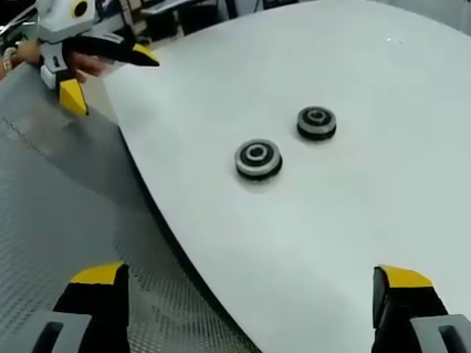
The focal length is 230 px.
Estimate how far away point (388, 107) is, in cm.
26.6
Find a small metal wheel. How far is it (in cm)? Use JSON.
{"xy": [260, 162], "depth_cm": 20.6}
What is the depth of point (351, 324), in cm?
11.7
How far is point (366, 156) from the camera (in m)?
0.22
